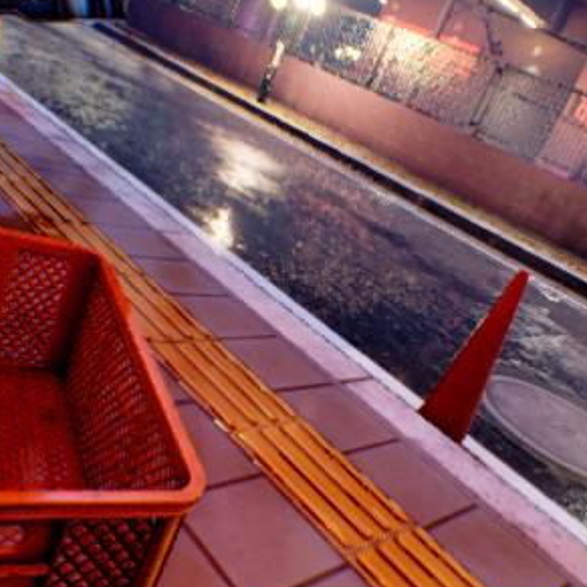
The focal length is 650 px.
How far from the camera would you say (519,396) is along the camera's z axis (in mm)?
3821

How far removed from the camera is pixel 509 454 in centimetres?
301

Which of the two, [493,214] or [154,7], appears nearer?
[493,214]

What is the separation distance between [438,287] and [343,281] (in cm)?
133

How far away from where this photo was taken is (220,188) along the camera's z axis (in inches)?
227

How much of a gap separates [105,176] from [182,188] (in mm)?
1381

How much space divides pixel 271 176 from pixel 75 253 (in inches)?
228

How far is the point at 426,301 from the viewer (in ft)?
16.4

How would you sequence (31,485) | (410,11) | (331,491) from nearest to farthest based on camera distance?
1. (31,485)
2. (331,491)
3. (410,11)

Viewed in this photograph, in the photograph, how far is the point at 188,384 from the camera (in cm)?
205

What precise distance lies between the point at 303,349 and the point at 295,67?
12686 millimetres

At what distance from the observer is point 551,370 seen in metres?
4.60

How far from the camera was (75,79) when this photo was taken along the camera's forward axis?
8.10 metres

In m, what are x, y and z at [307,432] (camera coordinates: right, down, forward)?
(0.05, 0.45, 2.05)

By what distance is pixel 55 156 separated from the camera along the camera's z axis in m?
3.85

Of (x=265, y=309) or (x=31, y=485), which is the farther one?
(x=265, y=309)

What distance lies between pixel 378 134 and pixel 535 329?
794 centimetres

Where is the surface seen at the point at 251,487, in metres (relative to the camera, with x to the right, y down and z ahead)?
(-0.11, 0.52, 1.69)

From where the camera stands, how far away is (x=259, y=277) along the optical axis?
13.0 ft

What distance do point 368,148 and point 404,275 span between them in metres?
7.87

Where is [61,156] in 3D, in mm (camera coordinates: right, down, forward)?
(-1373, -807, 3905)

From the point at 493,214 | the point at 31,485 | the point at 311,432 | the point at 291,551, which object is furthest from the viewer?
the point at 493,214

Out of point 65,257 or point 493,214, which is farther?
point 493,214
